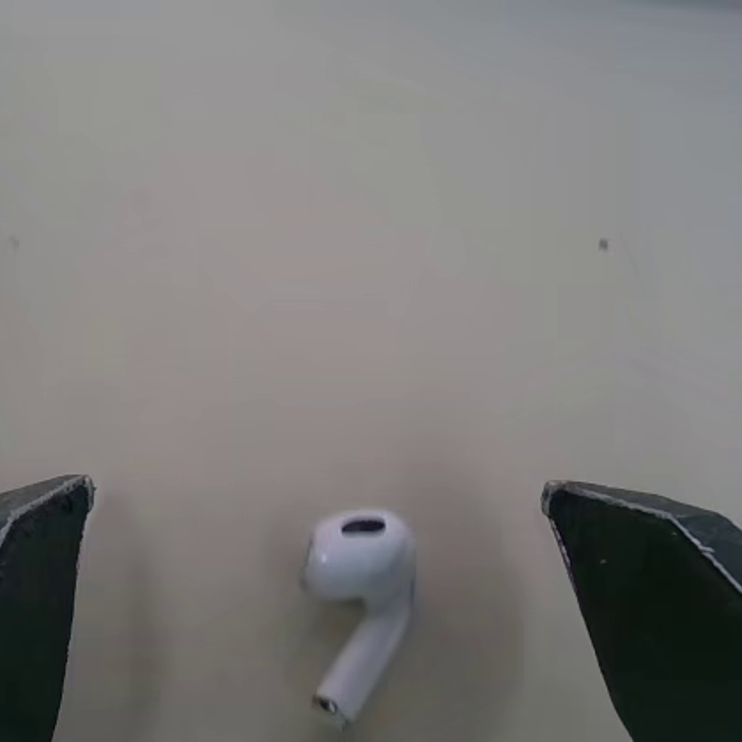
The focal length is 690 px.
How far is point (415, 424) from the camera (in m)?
0.119
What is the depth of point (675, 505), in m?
0.079
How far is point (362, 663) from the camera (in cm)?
9.9
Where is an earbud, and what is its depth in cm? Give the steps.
Pixel: (358, 558)
Opposite edges: (357, 510), (357, 716)
Span in pixels = 716 − 510 = 206 px
True span ≈ 3.0 cm
Distance = focal length × true span ÷ span in pixels = 690 × 3.0 ÷ 206 = 10.0 cm
